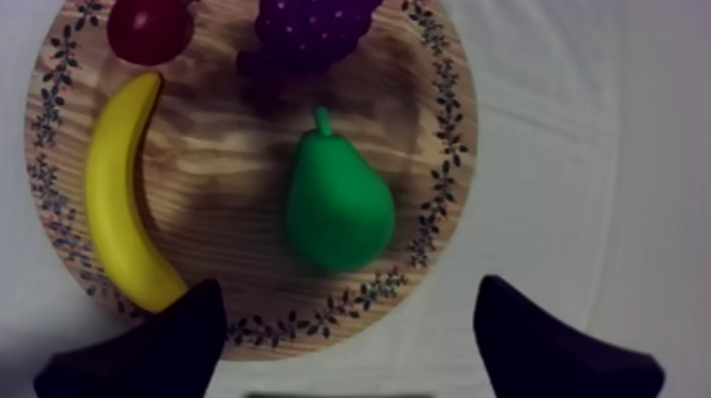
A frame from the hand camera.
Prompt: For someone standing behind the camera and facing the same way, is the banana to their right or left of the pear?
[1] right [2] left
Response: 2

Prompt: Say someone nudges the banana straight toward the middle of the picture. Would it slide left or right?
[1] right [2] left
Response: 1

